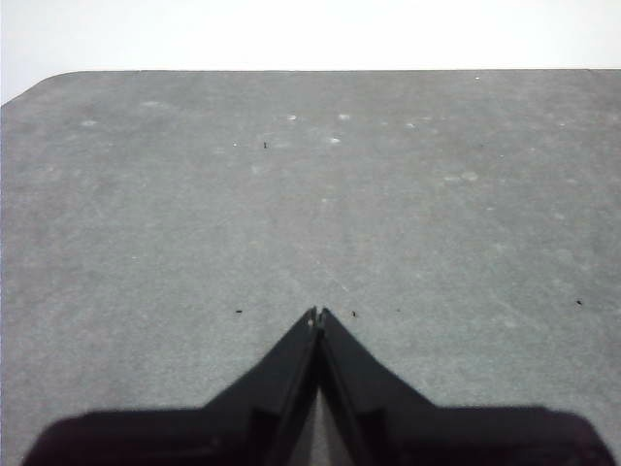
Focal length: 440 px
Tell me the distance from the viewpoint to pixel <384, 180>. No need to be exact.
17 in
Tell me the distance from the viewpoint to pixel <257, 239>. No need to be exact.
14 in
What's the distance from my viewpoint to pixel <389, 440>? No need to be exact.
2 in
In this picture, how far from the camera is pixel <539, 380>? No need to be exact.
9 in
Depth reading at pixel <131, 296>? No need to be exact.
11 in
